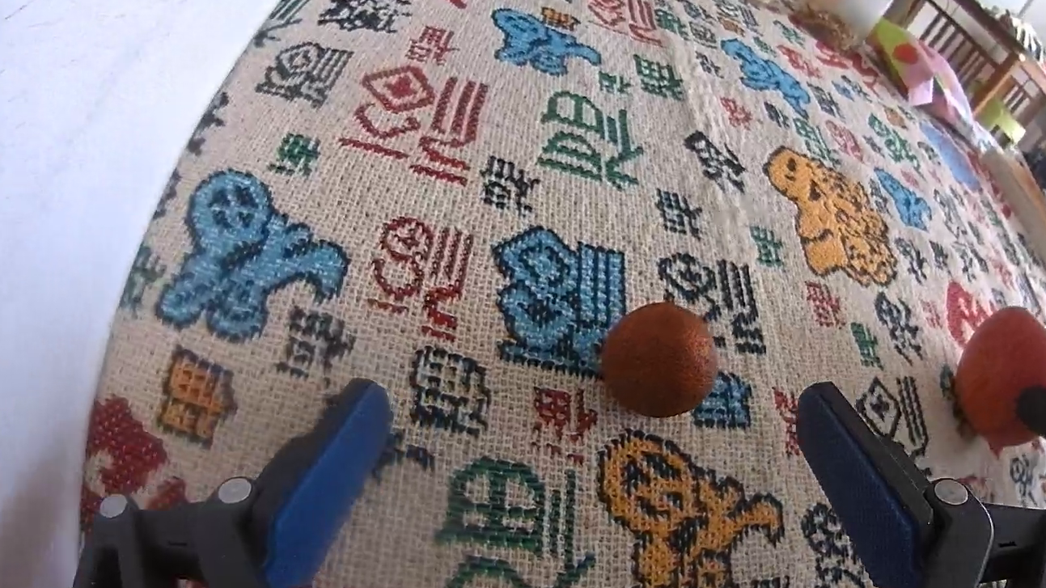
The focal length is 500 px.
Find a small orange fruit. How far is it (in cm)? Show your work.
Pixel: (659, 358)
Edges: (601, 377), (714, 345)
Apparent size = √((714 - 601)² + (377 - 345)²) = 117 px
Physical size ≈ 3.1 cm
Distance = focal length × physical size / apparent size = 500 × 3.1 / 117 = 13.2 cm
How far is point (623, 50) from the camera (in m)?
0.27
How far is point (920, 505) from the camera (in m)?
0.06
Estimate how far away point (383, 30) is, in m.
0.21
